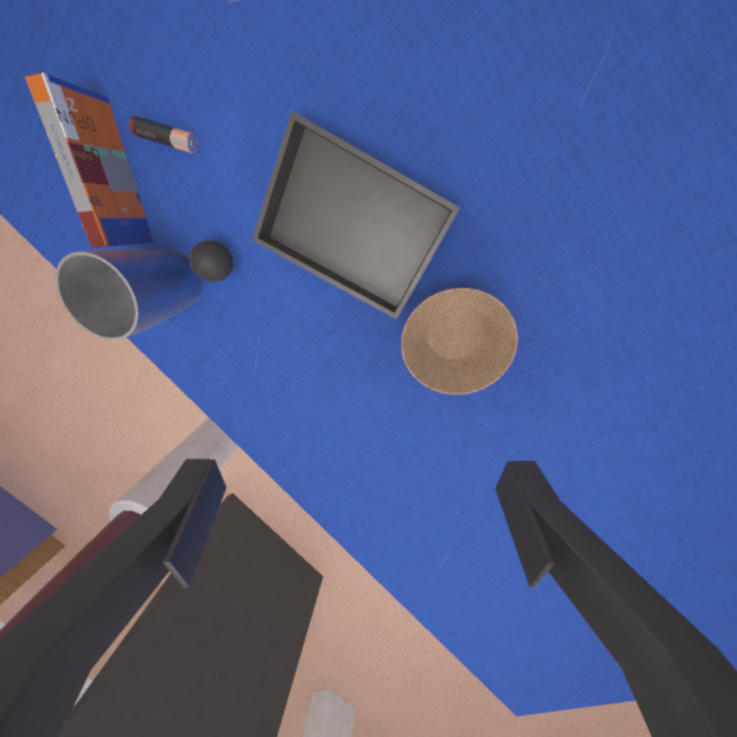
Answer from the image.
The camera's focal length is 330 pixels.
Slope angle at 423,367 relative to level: 56°
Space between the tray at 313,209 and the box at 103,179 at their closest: 116 mm
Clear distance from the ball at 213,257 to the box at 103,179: 53 mm
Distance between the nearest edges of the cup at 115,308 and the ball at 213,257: 11 mm
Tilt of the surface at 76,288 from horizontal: 89°
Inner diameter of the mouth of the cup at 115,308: 63 mm
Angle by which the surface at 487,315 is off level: 54°
